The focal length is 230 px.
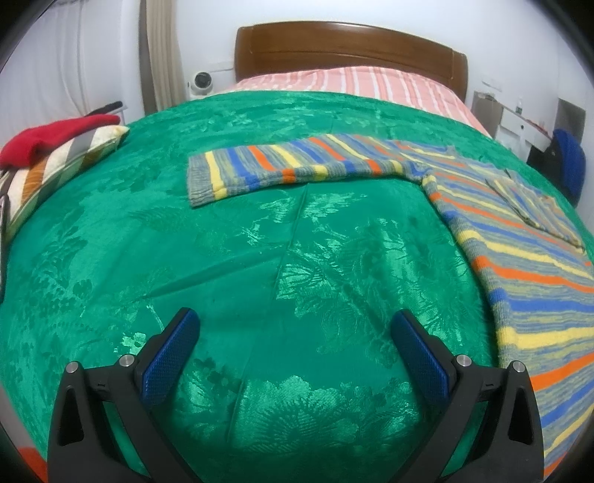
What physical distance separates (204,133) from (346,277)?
1.041ft

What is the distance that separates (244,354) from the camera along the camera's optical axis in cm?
8.1

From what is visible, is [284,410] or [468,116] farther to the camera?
[468,116]

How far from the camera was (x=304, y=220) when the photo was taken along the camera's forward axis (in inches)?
5.66

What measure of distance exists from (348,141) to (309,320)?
257mm

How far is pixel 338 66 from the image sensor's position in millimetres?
1233

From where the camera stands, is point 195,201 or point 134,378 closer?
point 134,378

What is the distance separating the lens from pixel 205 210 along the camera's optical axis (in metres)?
0.152

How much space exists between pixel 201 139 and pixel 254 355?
11.92 inches

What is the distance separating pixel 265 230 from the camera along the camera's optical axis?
13.5 centimetres

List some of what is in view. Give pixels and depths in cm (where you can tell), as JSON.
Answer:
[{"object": "striped pillow", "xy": [62, 159]}, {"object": "green bedspread", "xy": [259, 260], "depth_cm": 11.7}, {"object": "wooden headboard", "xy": [349, 48]}, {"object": "red garment", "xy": [55, 134]}, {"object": "striped sweater", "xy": [520, 237]}]

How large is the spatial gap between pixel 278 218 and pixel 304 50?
5.785 feet

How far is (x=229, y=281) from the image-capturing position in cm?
10.7

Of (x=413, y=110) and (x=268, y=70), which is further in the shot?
(x=268, y=70)

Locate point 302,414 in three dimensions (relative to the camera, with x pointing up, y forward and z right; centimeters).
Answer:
(-5.9, 6.5, 0.2)

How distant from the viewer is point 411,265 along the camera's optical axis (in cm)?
11.7

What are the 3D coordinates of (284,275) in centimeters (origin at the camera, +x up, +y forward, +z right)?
(-1.4, 11.1, -0.6)

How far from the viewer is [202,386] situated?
2.74 inches
